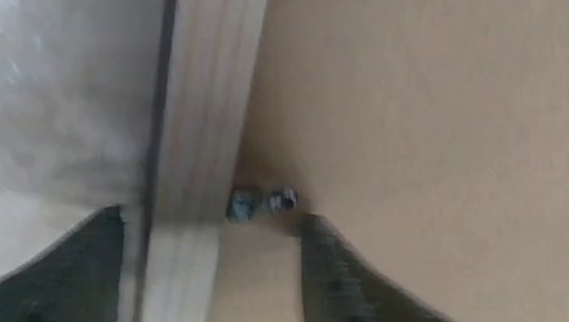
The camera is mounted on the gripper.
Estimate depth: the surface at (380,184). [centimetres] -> Around 16.1 cm
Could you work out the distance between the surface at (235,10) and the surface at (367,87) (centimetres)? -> Around 3.7 cm
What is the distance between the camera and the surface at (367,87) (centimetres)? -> Around 14.2 cm
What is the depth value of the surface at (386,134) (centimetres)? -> Around 15.2 cm
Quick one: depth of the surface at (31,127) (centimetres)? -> Around 13.5 cm
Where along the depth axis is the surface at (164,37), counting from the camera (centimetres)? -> Around 12.4 cm
